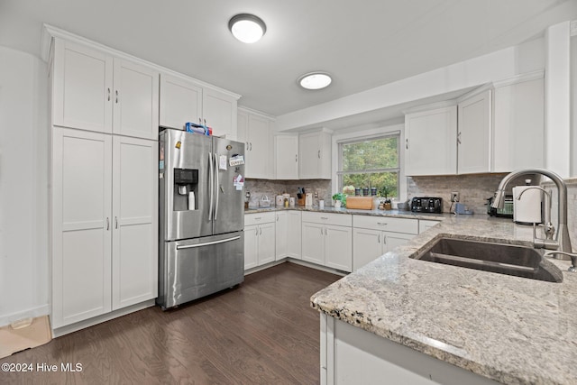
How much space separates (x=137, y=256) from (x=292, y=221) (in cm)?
215

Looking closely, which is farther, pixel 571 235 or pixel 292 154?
pixel 292 154

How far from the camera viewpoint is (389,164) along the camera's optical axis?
3.60 meters

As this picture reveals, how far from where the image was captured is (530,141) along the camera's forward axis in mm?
2152

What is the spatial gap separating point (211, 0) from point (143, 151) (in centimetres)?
148

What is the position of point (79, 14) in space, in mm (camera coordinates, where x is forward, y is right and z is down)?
(1758, -1550, -1319)

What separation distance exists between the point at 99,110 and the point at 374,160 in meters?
3.48

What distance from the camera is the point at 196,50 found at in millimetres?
2219

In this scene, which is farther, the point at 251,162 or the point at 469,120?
the point at 251,162

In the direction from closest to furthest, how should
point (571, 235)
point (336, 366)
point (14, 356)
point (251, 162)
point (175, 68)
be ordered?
point (336, 366), point (571, 235), point (14, 356), point (175, 68), point (251, 162)

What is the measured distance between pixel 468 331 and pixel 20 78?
351 cm

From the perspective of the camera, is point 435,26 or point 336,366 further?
point 435,26

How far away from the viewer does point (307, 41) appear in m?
2.08

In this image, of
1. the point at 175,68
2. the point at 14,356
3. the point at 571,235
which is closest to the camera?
the point at 571,235

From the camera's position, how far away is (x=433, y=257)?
1.33 metres

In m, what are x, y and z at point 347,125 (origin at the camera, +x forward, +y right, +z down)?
(3.83, 0.96, -1.08)

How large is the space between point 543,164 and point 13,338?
15.1 ft

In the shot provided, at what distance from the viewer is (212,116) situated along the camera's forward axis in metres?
2.94

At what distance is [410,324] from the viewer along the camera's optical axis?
1.71ft

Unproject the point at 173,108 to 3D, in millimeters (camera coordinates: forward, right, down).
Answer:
(2576, -1251, -912)

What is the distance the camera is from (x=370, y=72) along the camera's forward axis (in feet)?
8.53

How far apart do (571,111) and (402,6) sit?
160cm

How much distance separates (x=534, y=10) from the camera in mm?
1739
